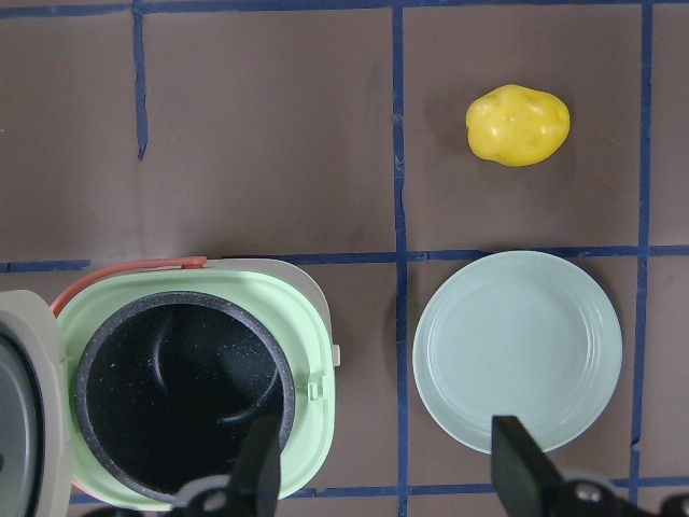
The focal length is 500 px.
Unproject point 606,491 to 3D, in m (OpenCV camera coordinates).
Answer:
(0.056, 0.052, 0.109)

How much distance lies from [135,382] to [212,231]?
16.1cm

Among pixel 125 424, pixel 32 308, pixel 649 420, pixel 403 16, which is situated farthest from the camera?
pixel 649 420

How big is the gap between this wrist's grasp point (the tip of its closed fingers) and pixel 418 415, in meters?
0.35

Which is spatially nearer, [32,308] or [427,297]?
[32,308]

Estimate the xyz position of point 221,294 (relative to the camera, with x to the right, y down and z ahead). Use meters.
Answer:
(-0.080, 0.024, 0.307)

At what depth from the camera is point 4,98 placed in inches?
18.28

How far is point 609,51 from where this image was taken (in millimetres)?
462

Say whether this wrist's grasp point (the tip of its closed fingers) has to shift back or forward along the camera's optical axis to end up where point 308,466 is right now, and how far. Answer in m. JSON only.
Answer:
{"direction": "forward", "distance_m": 0.156}

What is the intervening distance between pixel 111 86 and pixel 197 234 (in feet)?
0.52

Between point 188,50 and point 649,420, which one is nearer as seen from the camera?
point 188,50

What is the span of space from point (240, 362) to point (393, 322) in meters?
0.15

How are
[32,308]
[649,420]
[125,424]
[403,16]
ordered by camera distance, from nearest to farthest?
[32,308] → [125,424] → [403,16] → [649,420]

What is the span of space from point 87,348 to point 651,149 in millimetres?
502

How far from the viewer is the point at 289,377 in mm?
304

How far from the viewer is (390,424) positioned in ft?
1.63

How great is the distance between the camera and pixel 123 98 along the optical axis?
1.526ft

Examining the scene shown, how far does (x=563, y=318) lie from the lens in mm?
477

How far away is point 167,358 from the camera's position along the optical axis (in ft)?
1.38

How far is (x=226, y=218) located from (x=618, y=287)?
385 millimetres

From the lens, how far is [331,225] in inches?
18.79

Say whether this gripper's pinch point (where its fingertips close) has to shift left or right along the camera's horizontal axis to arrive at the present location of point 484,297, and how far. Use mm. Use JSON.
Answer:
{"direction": "right", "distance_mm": 116}

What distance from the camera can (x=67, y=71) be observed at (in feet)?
1.52

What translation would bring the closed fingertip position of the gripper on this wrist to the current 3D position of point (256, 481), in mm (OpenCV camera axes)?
(-33, -6, -42)

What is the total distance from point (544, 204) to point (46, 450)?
441 mm

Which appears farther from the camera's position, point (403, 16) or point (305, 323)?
point (403, 16)

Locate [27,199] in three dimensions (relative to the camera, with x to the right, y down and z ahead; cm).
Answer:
(-30.9, -5.3, 47.3)
